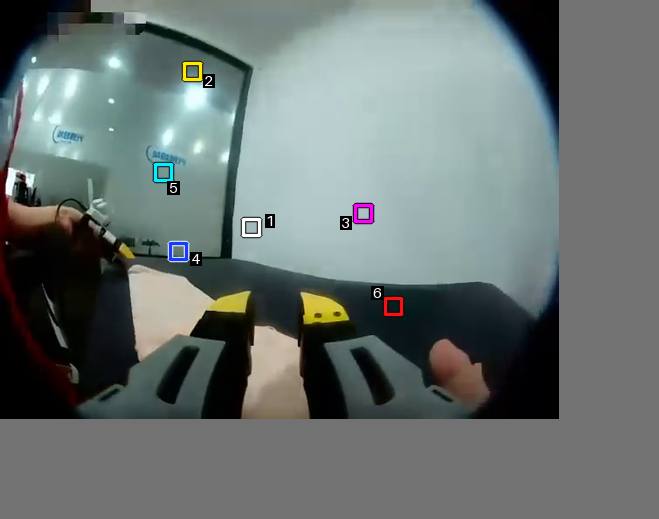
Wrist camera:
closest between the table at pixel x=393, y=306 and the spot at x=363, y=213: the table at pixel x=393, y=306
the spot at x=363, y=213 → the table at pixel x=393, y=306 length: 362 millimeters
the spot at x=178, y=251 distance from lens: 905 millimeters
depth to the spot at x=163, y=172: 855 millimeters
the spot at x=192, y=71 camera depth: 926 millimeters
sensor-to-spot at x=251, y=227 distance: 1001 millimeters
